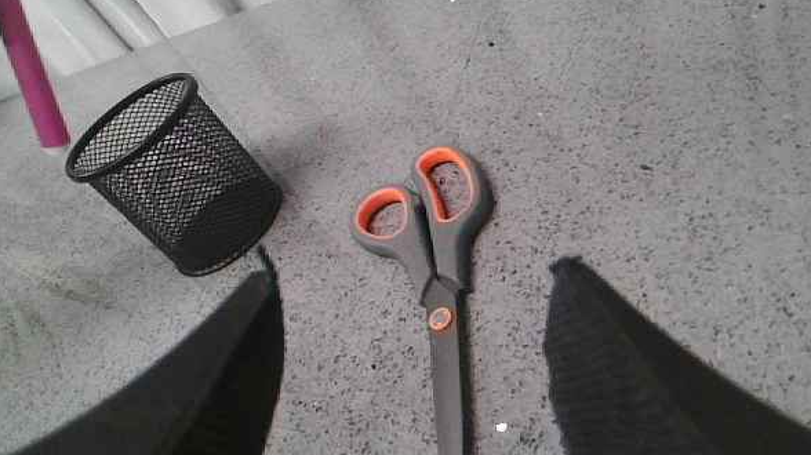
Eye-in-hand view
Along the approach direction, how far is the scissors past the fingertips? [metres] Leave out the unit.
0.198
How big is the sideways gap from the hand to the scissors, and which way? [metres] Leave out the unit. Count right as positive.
+0.008
